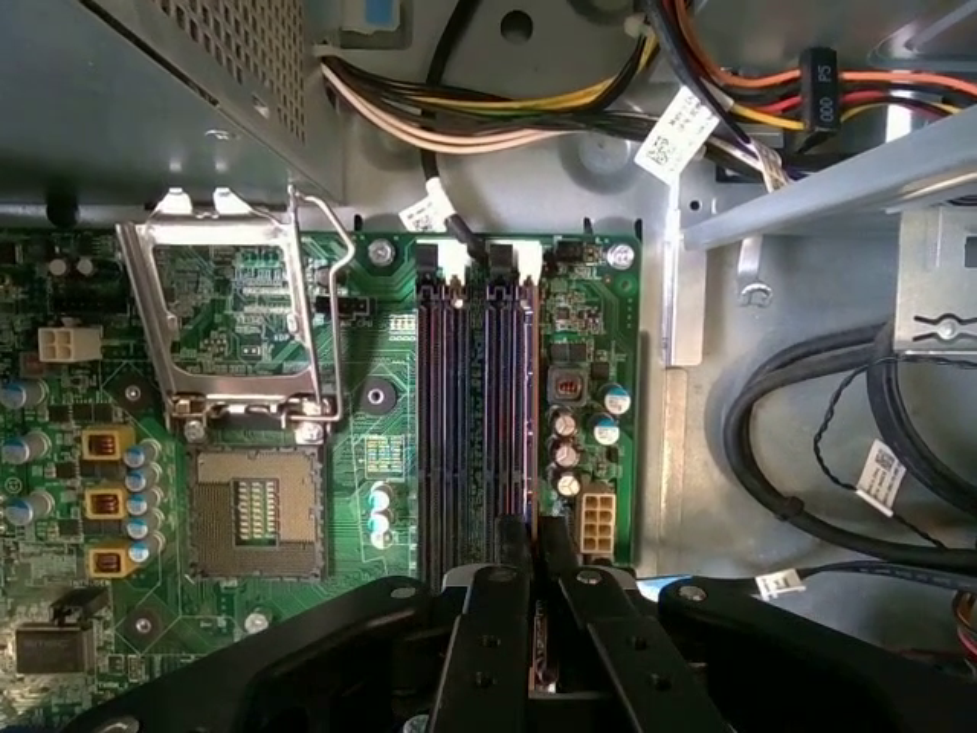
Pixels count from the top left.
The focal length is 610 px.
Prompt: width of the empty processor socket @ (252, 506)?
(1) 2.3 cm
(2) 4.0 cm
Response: 2

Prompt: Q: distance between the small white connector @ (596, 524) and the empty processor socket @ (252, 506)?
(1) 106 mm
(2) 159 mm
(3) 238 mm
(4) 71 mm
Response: 1

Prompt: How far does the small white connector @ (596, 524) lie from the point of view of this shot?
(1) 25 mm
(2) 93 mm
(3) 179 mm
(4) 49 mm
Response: 3

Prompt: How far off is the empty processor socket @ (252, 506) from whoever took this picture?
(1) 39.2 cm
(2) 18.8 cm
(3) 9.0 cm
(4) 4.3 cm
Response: 2

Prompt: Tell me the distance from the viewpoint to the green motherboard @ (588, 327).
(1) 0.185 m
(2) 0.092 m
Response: 1

